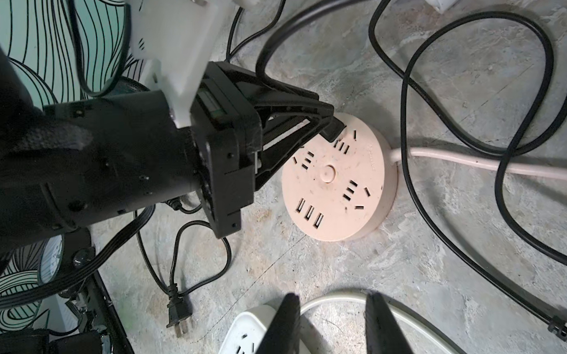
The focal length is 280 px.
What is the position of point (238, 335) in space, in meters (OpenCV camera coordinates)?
(-0.039, 0.140, 0.295)

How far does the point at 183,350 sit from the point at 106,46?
1.802 feet

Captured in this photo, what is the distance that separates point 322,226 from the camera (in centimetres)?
24.7

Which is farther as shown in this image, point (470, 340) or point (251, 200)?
point (470, 340)

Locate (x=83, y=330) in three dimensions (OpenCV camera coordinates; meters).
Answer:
(-0.319, 0.229, 0.540)

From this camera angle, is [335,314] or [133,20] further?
[335,314]

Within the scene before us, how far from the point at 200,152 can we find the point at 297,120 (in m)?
0.09

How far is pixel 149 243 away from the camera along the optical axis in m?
0.48

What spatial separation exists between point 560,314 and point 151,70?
0.27 metres

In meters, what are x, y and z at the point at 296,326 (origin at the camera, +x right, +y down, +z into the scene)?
(0.005, 0.042, 0.091)

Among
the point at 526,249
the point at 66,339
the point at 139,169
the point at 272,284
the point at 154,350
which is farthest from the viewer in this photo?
the point at 66,339

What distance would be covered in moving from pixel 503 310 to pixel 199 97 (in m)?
0.23

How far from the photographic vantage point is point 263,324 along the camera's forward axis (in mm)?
279

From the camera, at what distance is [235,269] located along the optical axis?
0.35 m

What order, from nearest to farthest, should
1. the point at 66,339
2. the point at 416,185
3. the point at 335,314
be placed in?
the point at 416,185 < the point at 335,314 < the point at 66,339

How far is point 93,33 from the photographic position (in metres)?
0.59

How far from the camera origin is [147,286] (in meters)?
0.47

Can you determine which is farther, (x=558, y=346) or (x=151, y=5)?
(x=558, y=346)

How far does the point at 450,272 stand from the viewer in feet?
0.67

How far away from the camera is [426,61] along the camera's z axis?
228mm

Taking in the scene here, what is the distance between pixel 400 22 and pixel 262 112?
0.599 feet

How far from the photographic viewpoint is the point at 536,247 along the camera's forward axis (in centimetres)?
16.6

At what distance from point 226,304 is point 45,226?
0.25 metres
